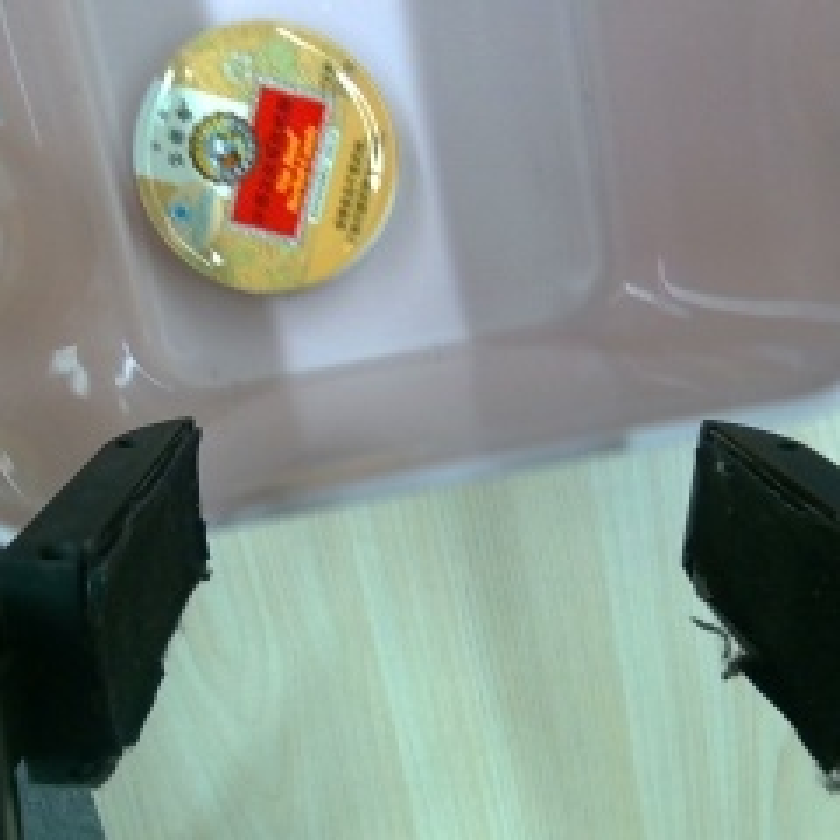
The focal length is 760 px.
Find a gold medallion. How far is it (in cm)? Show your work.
Location: (267, 155)
Endpoints: (174, 63), (362, 251)
Apparent size = sqrt((362 - 174)^2 + (251 - 63)^2) = 266 px
Real size: about 6.8 cm
Distance = focal length * real size / apparent size = 760 * 6.8 / 266 = 19.4 cm
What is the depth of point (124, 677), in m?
0.066
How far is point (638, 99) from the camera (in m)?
0.222
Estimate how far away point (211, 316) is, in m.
0.231
